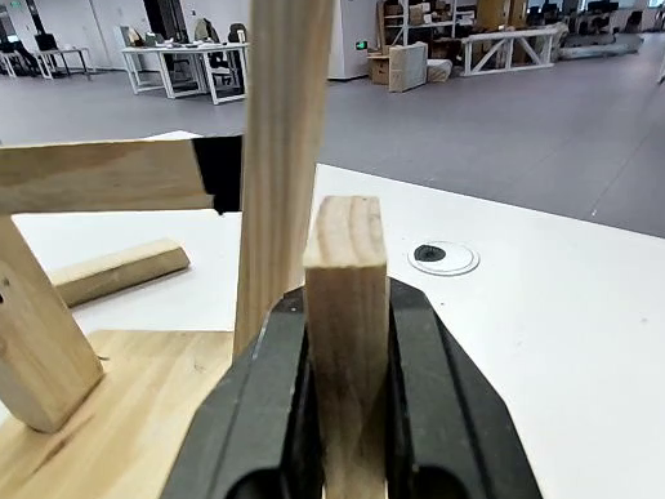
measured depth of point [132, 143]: 13.9 centimetres.
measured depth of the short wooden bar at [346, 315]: 6.3 centimetres.
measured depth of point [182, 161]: 13.8 centimetres.
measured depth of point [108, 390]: 19.9 centimetres.
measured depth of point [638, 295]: 25.3 centimetres.
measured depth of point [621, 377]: 19.9 centimetres.
